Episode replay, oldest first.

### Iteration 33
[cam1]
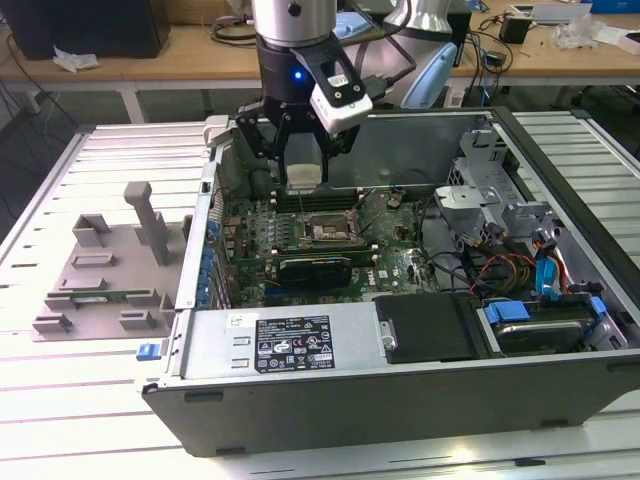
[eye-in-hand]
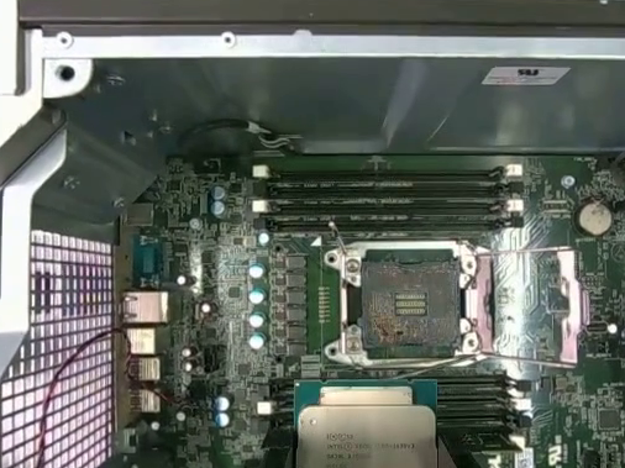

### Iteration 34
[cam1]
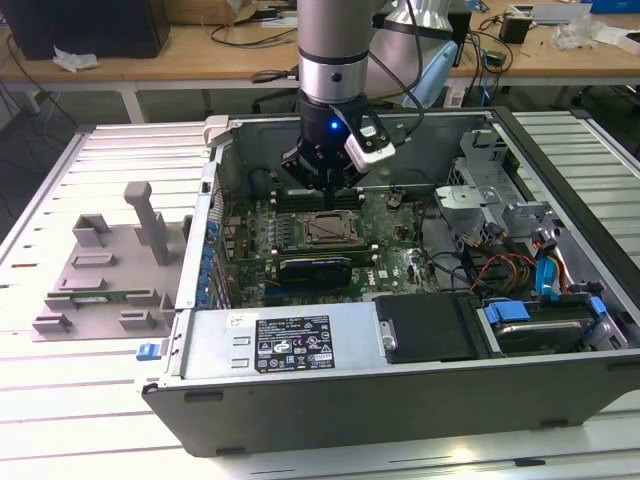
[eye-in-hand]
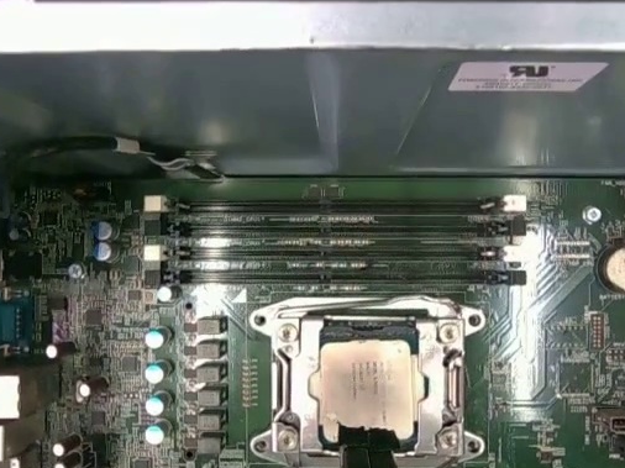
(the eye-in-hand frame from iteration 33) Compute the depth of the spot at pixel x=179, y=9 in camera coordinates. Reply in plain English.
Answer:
The camera is separated from the spot at pixel x=179, y=9 by 154 millimetres.
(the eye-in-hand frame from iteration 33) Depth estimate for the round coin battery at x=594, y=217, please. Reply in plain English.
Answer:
Looking through the camera, the round coin battery at x=594, y=217 is about 288 millimetres away.
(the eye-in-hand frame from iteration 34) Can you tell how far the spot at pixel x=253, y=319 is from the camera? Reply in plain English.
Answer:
Looking through the camera, the spot at pixel x=253, y=319 is about 218 millimetres away.
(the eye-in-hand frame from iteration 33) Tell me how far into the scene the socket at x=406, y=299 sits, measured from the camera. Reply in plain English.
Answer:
The distance from the camera to the socket at x=406, y=299 is 290 millimetres.
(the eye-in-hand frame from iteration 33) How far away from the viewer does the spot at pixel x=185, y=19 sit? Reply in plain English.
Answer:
The picture puts the spot at pixel x=185, y=19 at a depth of 154 millimetres.
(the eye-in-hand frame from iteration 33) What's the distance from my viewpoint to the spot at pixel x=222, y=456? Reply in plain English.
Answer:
The scene depth at the spot at pixel x=222, y=456 is 287 millimetres.
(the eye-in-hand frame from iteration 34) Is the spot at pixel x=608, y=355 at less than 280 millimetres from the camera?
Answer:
yes
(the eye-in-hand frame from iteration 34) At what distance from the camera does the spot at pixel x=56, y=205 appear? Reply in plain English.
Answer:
The spot at pixel x=56, y=205 has a depth from the camera of 227 millimetres.
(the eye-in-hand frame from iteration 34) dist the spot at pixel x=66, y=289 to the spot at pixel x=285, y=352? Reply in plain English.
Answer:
A straight line from the spot at pixel x=66, y=289 to the spot at pixel x=285, y=352 would be 104 millimetres long.
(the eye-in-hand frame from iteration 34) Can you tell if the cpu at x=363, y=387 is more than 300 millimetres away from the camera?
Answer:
no
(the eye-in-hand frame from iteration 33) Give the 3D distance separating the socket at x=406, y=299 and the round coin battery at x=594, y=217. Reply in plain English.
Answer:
The straight-line distance between the socket at x=406, y=299 and the round coin battery at x=594, y=217 is 125 millimetres.
